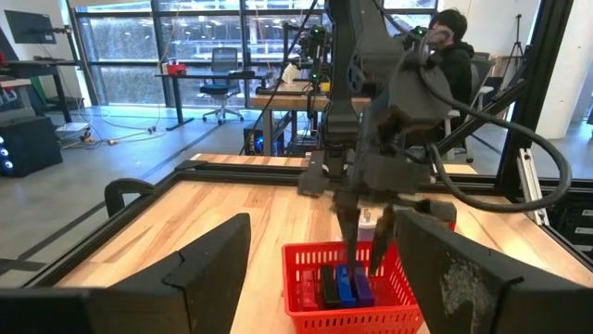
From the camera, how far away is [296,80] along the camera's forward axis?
8.232 ft

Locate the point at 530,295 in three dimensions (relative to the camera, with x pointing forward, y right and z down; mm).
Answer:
(52, 41, 22)

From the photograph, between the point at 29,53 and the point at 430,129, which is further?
the point at 29,53

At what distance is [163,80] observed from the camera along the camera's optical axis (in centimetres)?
462.4

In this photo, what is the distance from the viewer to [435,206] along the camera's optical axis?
0.34m

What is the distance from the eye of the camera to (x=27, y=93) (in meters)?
3.24

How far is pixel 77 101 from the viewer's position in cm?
449.6

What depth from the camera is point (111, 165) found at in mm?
3095

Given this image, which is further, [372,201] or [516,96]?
[516,96]

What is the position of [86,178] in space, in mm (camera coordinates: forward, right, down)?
(2797, -1992, 83)

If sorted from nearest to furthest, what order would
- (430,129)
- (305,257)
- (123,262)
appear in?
(430,129) < (305,257) < (123,262)

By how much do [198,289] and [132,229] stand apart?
1.734 feet

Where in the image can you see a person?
(455,56)

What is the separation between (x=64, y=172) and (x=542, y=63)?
12.001 ft

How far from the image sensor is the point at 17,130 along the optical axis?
2.86m

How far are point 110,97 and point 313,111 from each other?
170.32 inches

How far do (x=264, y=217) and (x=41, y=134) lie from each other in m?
3.61

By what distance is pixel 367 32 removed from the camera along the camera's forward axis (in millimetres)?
396
